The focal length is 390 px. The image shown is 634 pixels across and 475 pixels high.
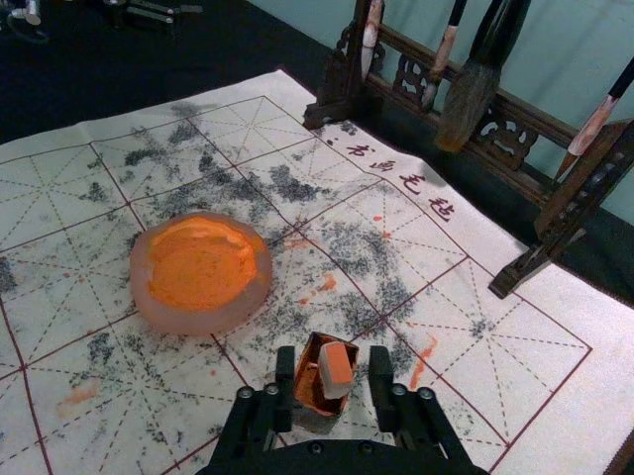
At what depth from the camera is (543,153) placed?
0.388 m

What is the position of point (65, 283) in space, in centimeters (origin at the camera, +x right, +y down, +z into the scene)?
(-16.9, 3.1, 26.2)

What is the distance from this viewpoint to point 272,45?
556 mm

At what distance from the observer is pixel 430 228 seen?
0.321 meters

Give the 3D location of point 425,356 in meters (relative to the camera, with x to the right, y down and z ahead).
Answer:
(0.071, 0.076, 0.248)

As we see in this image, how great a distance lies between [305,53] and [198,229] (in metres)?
0.366

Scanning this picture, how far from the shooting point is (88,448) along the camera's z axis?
0.197 meters

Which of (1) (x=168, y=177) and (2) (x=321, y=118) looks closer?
(1) (x=168, y=177)

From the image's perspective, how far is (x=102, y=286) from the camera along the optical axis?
26.5 centimetres

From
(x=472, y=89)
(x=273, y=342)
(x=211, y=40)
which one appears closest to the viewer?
(x=273, y=342)

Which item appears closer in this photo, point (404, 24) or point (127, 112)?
point (127, 112)

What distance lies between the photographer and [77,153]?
355 millimetres

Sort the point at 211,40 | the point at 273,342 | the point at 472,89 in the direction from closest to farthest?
the point at 273,342 < the point at 472,89 < the point at 211,40

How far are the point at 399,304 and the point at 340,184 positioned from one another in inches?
5.21

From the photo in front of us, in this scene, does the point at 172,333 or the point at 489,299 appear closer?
the point at 172,333

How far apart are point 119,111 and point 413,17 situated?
13.71 inches

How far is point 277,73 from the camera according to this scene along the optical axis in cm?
49.5

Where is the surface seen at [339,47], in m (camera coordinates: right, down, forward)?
(0.024, -0.181, 0.370)

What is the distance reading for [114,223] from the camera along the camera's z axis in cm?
30.4

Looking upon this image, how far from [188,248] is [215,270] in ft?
0.094

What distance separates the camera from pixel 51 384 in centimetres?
21.8

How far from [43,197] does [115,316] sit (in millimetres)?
140

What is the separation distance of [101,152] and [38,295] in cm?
15.8
